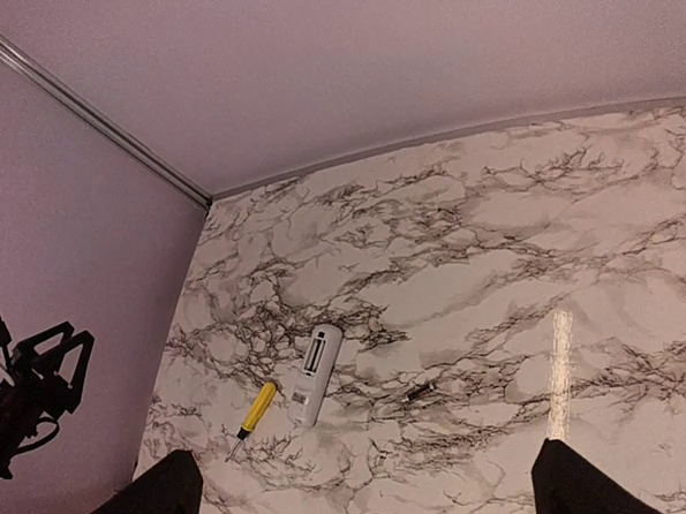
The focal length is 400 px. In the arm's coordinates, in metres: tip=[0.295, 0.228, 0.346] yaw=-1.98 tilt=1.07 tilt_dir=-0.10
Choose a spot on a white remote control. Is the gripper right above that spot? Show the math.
White remote control: at (308, 392)
Where the gripper would land: (527, 466)
Offset right in the image ≈ -0.264 m
Offset up in the image ≈ 0.116 m
Image right, in the arm's axes = (cos(yaw), sin(yaw)) = (cos(-1.98), sin(-1.98)) = (-0.398, -0.917)
Image up, in the arm's axes = (-sin(yaw), cos(yaw)) = (0.917, -0.398)
Move = offset right · image right + offset up · image up = -0.264 · (-0.398, -0.917) + 0.116 · (0.917, -0.398) = (0.211, 0.196) m
New position = tip + move = (0.295, 0.228) + (0.211, 0.196) = (0.506, 0.424) m
Distance to move = √(0.211² + 0.196²) = 0.288 m
Lined up (within 0.02 m)? 0.288 ≥ 0.02, so no
